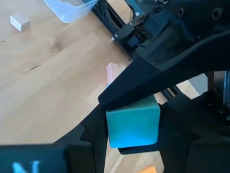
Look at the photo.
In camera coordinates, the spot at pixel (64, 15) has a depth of 444 mm.
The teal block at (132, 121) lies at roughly 88 mm from the camera.
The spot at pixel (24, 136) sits 329 mm from the camera.
